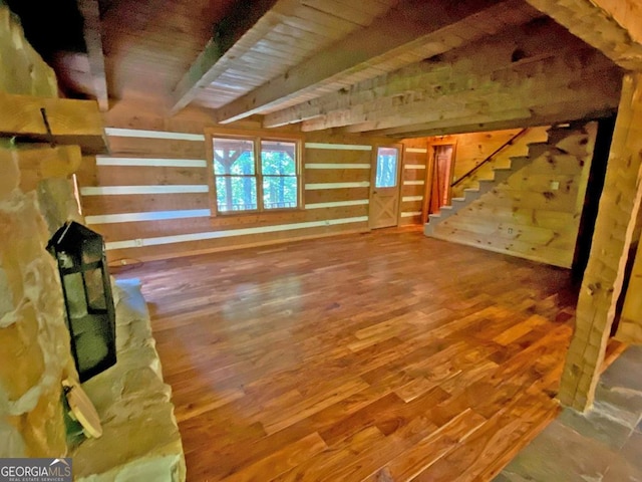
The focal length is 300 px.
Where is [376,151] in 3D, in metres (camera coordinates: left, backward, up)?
(-1.18, -6.44, 1.90)

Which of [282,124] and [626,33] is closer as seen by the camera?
[626,33]

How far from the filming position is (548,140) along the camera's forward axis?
181 inches

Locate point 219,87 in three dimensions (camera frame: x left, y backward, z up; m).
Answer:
(1.06, -3.17, 1.59)

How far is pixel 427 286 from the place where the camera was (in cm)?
361

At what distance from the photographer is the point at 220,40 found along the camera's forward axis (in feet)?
6.25

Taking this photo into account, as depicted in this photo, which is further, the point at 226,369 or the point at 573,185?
the point at 573,185

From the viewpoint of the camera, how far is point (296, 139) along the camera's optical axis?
17.7 ft

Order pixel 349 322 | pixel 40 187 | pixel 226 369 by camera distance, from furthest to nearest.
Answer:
pixel 349 322 > pixel 226 369 > pixel 40 187

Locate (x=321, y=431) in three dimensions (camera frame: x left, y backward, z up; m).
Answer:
(0.00, -1.62, -1.01)

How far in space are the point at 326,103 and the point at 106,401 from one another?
320 cm

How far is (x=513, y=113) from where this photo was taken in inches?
145

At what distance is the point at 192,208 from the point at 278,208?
1459 mm

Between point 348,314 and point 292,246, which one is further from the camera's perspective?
point 292,246

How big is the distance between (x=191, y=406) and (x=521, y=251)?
16.9 ft

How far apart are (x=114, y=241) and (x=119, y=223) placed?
0.84 ft

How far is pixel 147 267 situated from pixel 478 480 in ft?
13.6

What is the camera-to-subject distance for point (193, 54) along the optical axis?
243cm

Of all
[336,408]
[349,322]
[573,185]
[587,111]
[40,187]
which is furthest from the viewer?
[573,185]

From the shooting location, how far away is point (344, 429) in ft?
5.35

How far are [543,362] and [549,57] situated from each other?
219cm

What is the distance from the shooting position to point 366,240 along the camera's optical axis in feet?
19.3

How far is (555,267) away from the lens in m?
4.48
